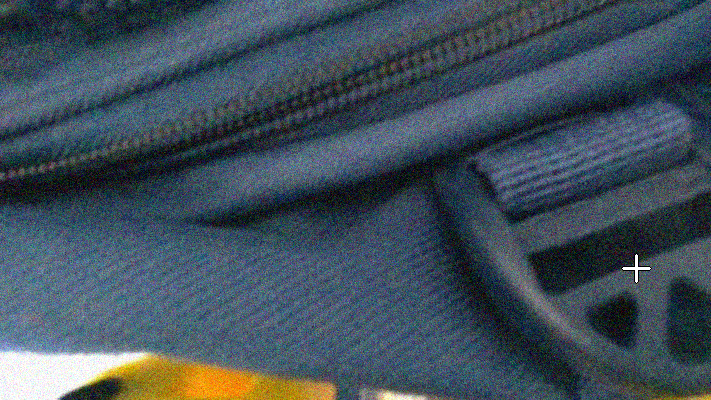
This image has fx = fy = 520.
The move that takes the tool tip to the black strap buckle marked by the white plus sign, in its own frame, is 0.03 m right, 0.03 m up and 0.02 m back.
